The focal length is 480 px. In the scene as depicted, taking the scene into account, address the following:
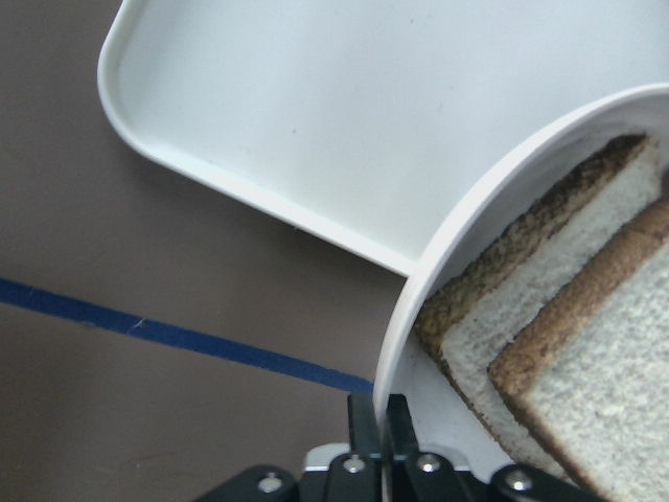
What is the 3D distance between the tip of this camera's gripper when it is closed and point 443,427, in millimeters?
47

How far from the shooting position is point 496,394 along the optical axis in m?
0.187

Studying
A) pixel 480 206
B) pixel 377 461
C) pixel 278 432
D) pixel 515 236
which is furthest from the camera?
pixel 278 432

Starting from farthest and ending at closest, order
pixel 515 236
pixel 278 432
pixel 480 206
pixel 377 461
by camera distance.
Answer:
1. pixel 278 432
2. pixel 515 236
3. pixel 480 206
4. pixel 377 461

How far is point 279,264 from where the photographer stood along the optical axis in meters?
0.251

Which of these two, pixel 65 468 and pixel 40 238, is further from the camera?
pixel 65 468

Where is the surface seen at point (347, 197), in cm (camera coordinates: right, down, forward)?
(0.5, -3.0, 25.8)

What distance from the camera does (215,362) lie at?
0.812ft

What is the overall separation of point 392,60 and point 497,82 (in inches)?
2.75

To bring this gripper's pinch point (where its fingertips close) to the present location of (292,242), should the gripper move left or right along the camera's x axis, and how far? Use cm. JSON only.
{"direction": "left", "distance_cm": 3.6}

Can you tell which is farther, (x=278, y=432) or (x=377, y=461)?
(x=278, y=432)

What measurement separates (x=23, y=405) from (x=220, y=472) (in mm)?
101

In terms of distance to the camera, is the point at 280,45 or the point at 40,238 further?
the point at 280,45

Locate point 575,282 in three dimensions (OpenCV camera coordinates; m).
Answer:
(0.089, 0.011, 0.182)

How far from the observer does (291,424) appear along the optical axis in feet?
0.887

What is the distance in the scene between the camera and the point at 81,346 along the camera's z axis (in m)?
0.221

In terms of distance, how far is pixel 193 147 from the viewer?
22.3 centimetres

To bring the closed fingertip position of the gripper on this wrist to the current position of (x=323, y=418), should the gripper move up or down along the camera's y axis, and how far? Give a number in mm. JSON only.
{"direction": "down", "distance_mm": 38}

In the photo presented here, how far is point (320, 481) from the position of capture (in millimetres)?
114

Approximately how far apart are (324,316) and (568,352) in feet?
0.416

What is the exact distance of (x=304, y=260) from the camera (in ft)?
0.841

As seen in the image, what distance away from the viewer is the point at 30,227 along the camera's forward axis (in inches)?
8.06

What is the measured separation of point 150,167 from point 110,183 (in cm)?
1.8

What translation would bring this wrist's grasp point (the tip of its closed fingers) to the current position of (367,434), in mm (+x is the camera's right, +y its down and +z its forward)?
(-4, -9, -30)

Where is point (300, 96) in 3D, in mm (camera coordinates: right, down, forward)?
(-18, -77, 239)

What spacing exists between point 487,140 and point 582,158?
4.54 inches

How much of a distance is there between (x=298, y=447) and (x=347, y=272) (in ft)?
0.339
